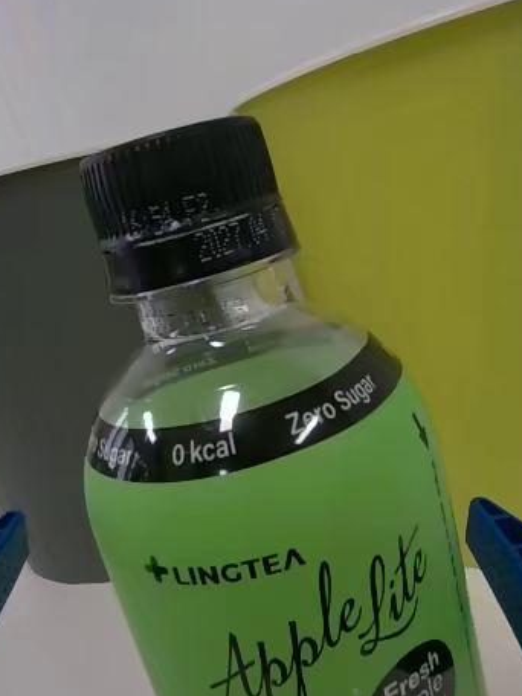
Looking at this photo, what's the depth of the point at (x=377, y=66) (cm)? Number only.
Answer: 20.1
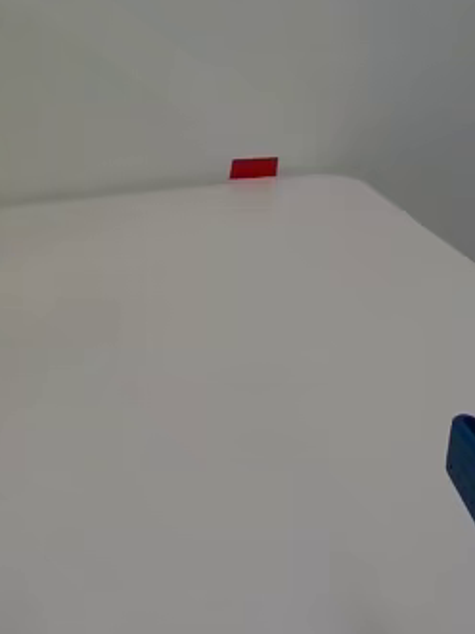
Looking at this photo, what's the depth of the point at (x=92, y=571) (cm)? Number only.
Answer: 28.3
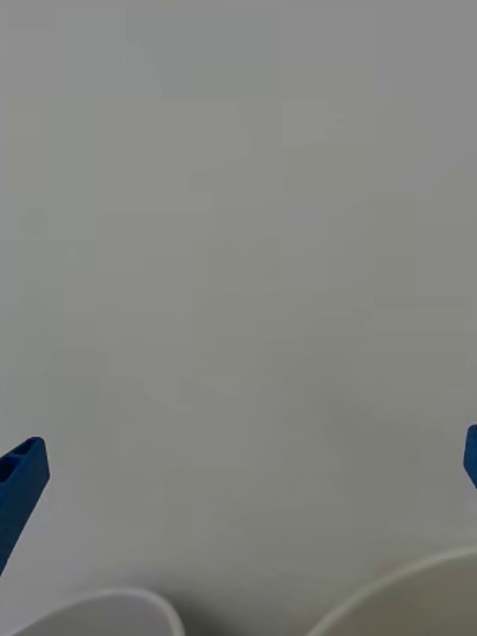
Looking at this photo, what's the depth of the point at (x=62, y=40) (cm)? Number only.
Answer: 27.6
